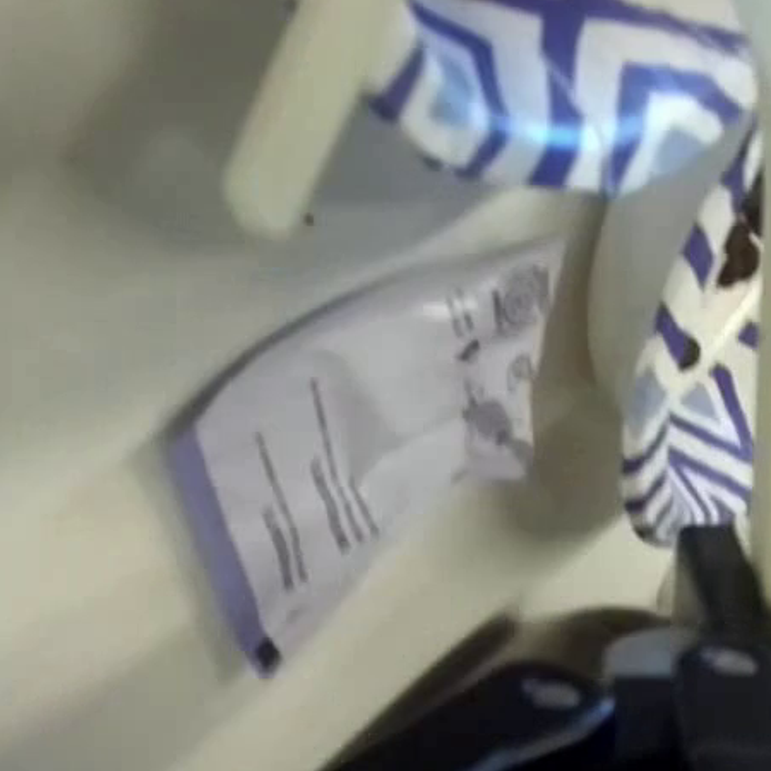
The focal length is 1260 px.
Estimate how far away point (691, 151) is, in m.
0.18
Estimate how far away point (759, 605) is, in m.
0.15
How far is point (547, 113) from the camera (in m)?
0.16
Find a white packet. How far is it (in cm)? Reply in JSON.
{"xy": [369, 413], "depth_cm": 20.8}
